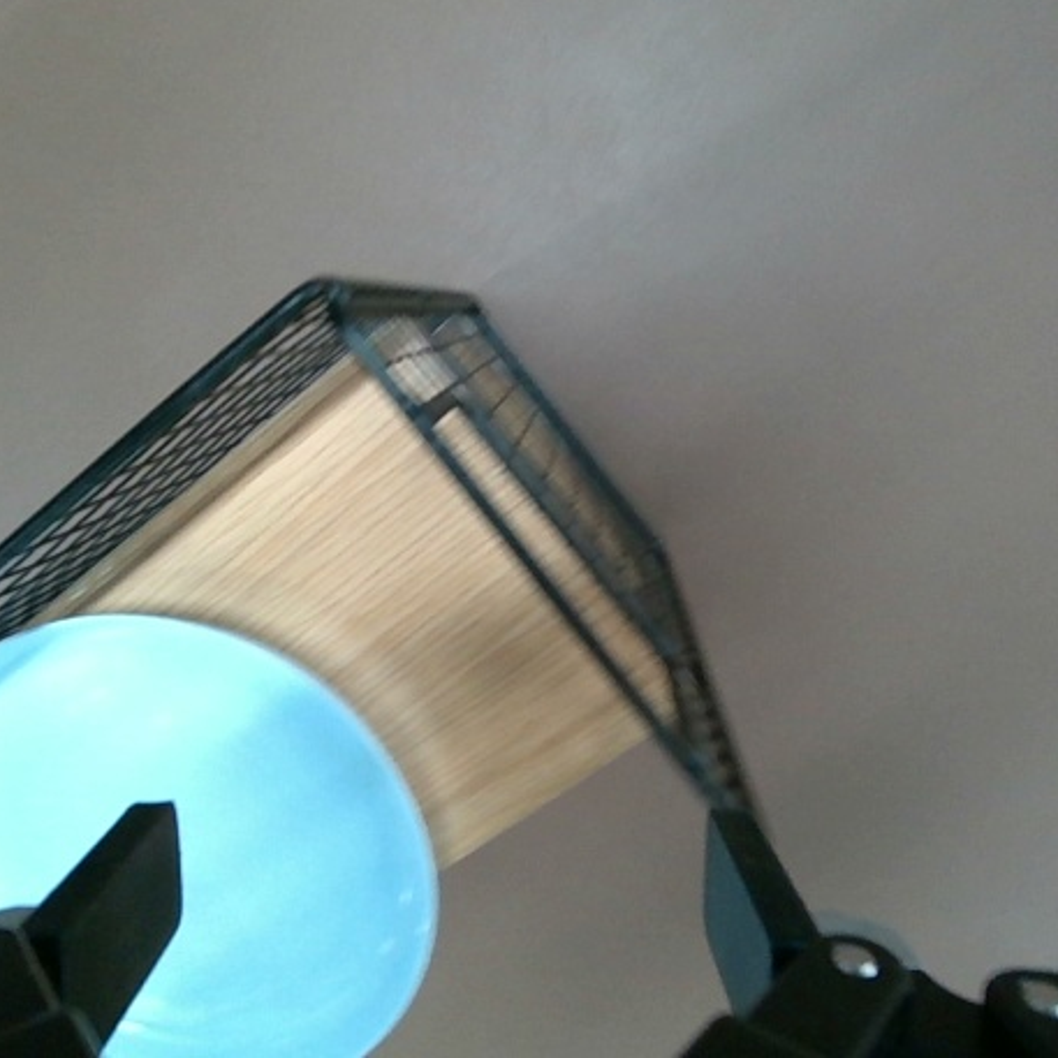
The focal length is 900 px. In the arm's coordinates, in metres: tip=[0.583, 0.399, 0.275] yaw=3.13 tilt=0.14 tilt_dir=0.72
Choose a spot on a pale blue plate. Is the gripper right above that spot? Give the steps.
Pale blue plate: pixel (79, 721)
Spot straight below the gripper: (512, 614)
Gap right in the image ≈ -0.141 m
Gap up in the image ≈ -0.036 m
Image right, in the arm's axes = (cos(yaw), sin(yaw)) = (cos(3.13), sin(3.13)) = (-1.000, 0.012)
Image up, in the arm's axes = (-sin(yaw), cos(yaw)) = (-0.012, -1.000)
Move = gap right * image right + gap up * image up = -0.141 * (-1.000, 0.012) + (-0.036) * (-0.012, -1.000) = (0.141, 0.034) m
Target = tip + move = (0.583, 0.399) + (0.141, 0.034) = (0.724, 0.433) m
Length of the move = sqrt(0.141^2 + 0.034^2) = 0.145 m
Lined up (within 0.02 m)? 0.145 >= 0.02, so no
